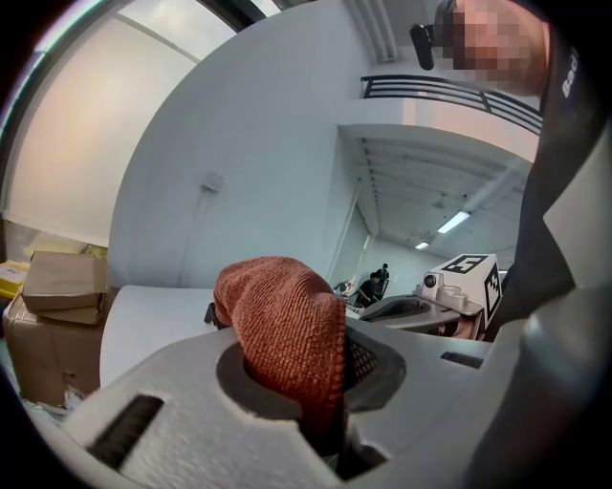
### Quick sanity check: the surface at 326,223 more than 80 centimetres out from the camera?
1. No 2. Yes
2.

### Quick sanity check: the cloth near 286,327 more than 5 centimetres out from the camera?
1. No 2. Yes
2.

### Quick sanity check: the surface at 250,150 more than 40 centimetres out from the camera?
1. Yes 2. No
1.

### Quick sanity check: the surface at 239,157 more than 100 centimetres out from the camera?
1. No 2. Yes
1.

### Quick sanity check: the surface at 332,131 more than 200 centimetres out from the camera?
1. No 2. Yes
1.

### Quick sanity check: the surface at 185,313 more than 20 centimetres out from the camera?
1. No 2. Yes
2.

